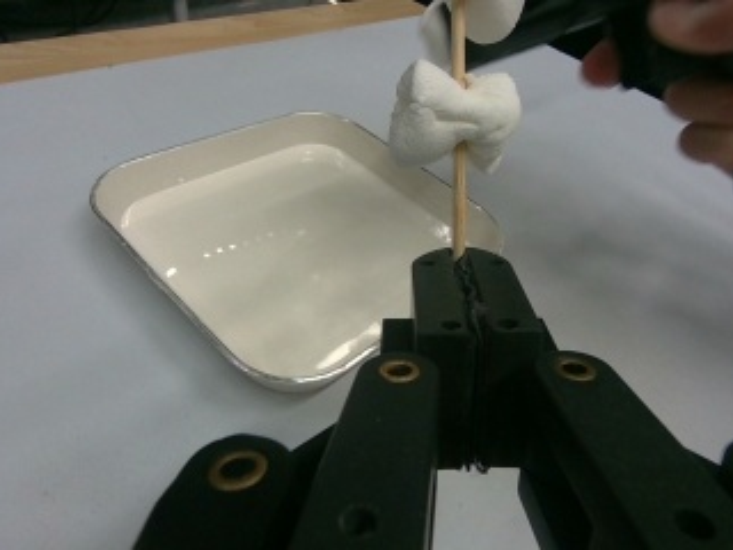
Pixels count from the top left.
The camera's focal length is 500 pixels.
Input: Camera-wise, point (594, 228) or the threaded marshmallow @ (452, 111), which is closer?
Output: The threaded marshmallow @ (452, 111)
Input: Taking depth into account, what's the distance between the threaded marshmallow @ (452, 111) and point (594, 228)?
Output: ~22.3 cm
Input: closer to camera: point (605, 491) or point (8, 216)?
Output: Point (605, 491)
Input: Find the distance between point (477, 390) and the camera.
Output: ~7.6 cm
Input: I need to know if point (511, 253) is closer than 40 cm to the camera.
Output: Yes
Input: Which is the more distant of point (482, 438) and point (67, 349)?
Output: Point (67, 349)
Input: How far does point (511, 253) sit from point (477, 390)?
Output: ~20.3 cm
